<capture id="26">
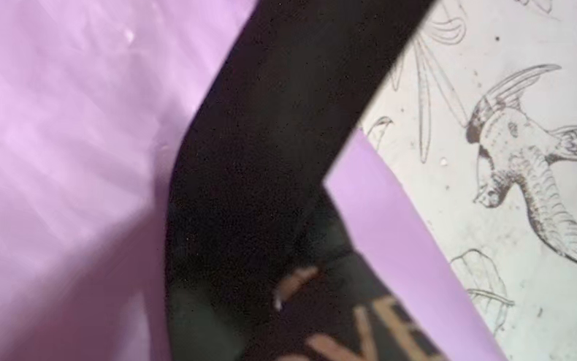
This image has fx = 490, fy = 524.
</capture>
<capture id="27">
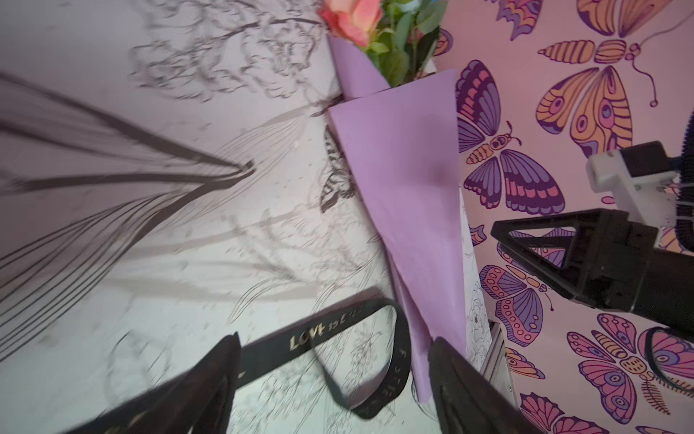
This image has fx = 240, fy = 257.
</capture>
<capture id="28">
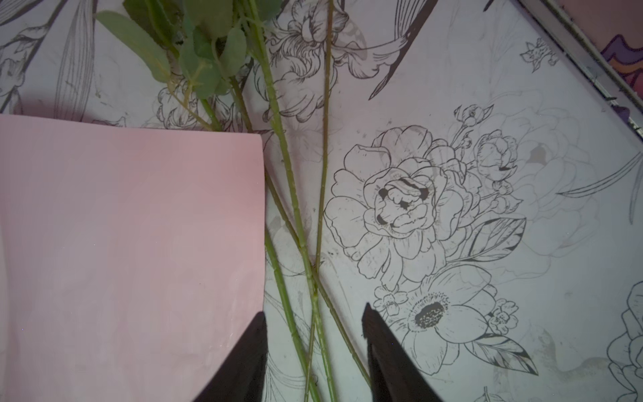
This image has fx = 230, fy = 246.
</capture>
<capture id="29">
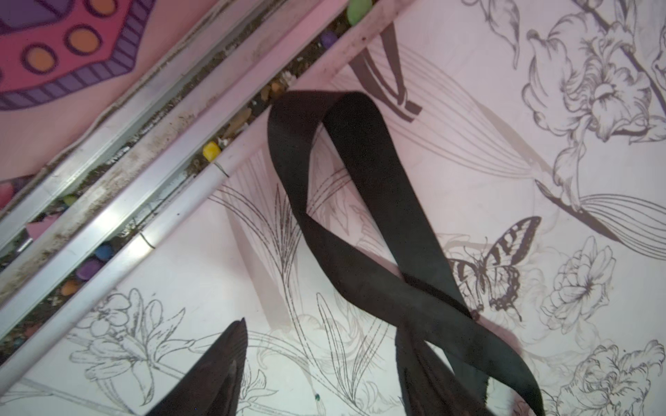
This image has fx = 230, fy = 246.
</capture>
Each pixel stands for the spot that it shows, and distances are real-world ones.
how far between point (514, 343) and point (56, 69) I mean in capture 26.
approx. 0.220 m
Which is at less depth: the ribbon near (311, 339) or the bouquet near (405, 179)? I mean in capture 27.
the ribbon
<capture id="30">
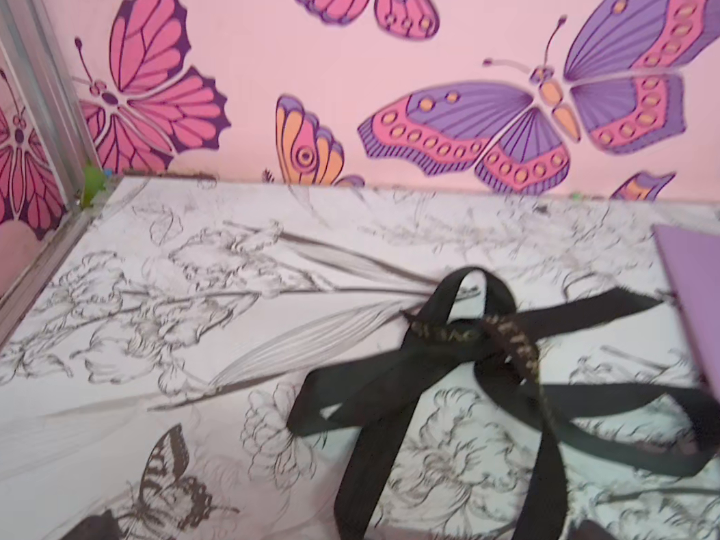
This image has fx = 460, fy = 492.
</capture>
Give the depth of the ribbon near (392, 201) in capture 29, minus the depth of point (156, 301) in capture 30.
-0.221 m
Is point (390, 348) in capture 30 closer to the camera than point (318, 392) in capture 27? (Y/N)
N
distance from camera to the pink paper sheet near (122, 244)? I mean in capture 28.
approx. 0.200 m
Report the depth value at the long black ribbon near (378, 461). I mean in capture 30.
approx. 0.259 m
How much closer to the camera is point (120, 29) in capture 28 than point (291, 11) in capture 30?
0.246 m
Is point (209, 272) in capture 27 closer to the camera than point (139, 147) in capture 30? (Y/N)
Y
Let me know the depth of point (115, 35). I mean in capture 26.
approx. 0.095 m
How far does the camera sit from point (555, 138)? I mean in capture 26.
approx. 0.308 m
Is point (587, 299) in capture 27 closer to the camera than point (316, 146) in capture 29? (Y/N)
N
